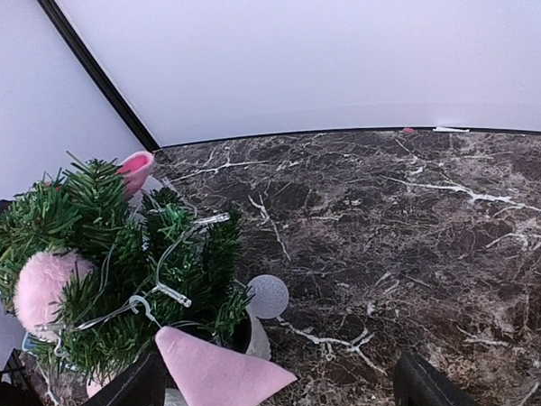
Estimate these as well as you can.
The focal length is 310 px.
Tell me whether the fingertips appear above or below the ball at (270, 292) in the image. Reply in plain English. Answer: The fingertips appear below the ball at (270, 292) in the image.
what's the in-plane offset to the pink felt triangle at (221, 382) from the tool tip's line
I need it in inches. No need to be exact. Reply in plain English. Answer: Shift it 1 in left and 3 in down.
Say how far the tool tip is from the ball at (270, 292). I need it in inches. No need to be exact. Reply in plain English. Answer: That's about 10 in.
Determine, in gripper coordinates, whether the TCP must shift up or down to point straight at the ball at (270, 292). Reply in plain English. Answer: It's down in the gripper's frame.
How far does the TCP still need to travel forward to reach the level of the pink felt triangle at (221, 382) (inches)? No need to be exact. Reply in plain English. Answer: 2 in.
